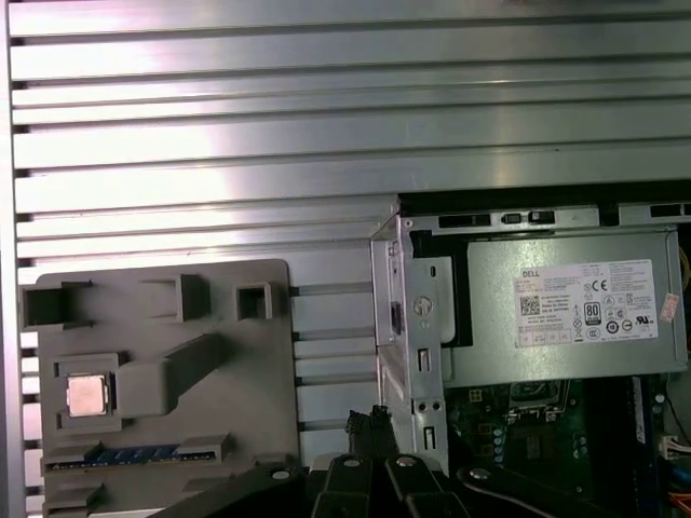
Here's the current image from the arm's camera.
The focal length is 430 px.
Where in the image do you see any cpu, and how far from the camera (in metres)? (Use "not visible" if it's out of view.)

x=90, y=394, 0.352 meters

